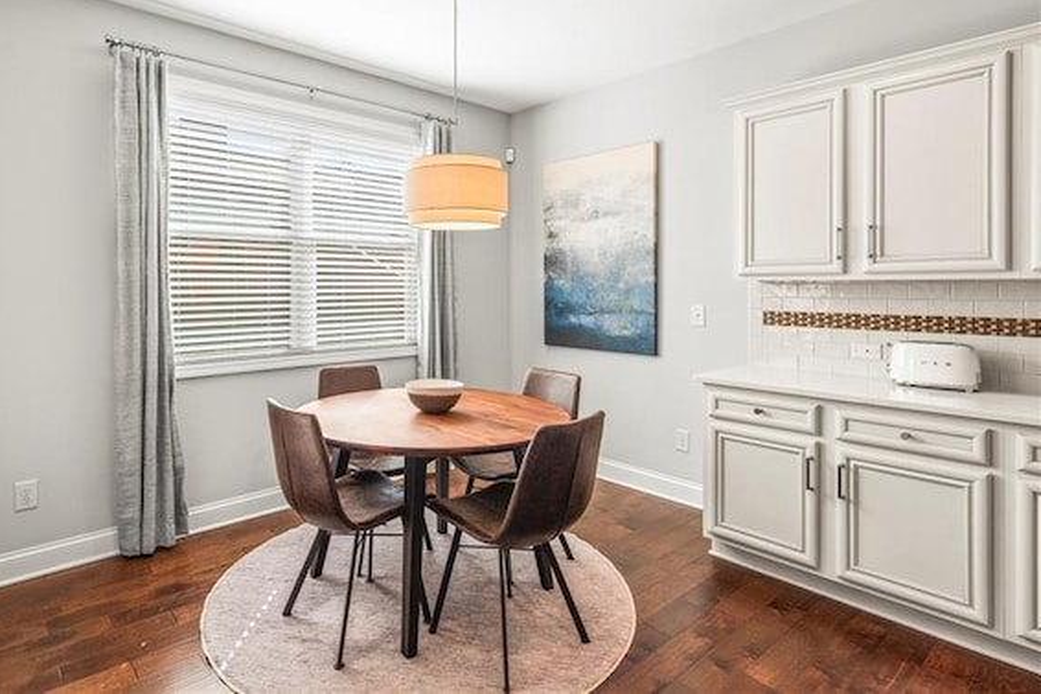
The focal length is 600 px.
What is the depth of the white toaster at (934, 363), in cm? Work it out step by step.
Edge pixels: (888, 363), (981, 368)
True size ≈ 37.9 cm
Size in the image = √((981 − 888)² + (368 − 363)²) = 93 px
Distance = focal length × true size ÷ size in the image = 600 × 37.9 ÷ 93 = 244.5 cm
